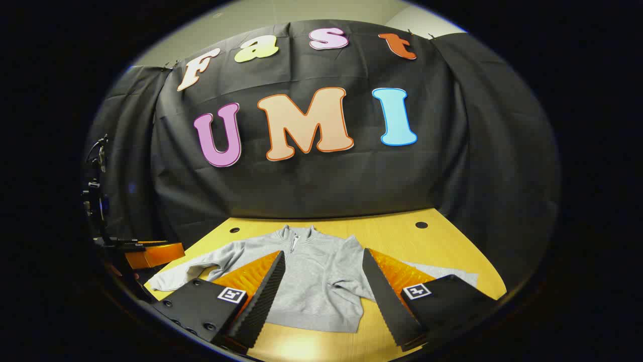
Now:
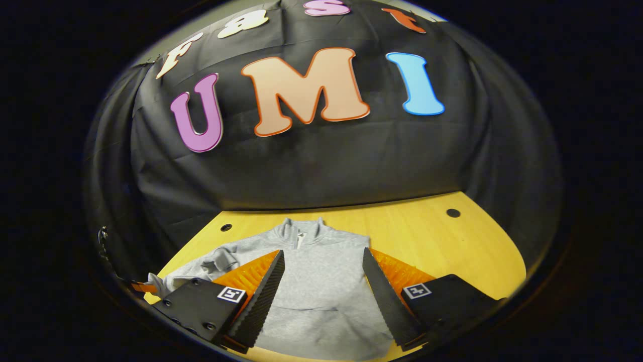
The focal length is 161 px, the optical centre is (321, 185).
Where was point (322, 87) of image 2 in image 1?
[318, 124]
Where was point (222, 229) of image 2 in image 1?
[231, 231]
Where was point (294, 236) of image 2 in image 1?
[291, 237]
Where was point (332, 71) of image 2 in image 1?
[326, 110]
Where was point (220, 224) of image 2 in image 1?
[229, 227]
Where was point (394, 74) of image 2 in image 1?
[376, 109]
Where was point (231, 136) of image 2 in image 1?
[247, 157]
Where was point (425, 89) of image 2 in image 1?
[401, 122]
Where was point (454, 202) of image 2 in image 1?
[424, 217]
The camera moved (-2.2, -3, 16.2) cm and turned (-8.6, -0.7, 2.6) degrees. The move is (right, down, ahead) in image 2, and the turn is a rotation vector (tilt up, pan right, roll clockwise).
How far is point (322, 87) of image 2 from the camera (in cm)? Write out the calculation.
In image 1: (318, 124)
Lens distortion: too large to triangulate
Depth ~ 42.2 cm
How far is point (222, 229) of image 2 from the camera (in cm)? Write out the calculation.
In image 1: (231, 231)
Lens distortion: too large to triangulate
Depth ~ 52.1 cm
